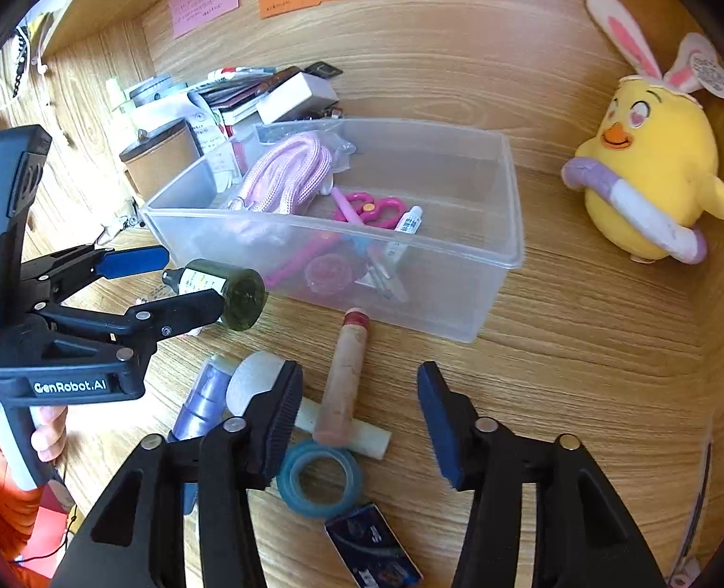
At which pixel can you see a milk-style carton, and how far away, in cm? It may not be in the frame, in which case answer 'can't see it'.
can't see it
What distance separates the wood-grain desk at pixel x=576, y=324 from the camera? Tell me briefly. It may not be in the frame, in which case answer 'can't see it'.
Roughly 16cm from the viewpoint.
